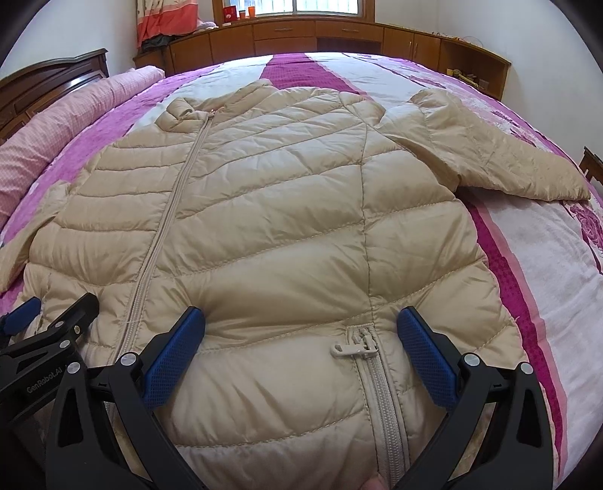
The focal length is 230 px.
- pixel <233, 105> depth estimate (cm): 25.2
- camera depth of pixel <202, 310> (cm): 9.4
- sensor-to-pixel <355, 52> distance (cm): 150.1
- 3D dist pixel <202, 310> to pixel <290, 156> (cm): 12.0
- range to pixel <373, 374> (cm): 7.6
- depth of pixel <290, 156> (cm): 16.0
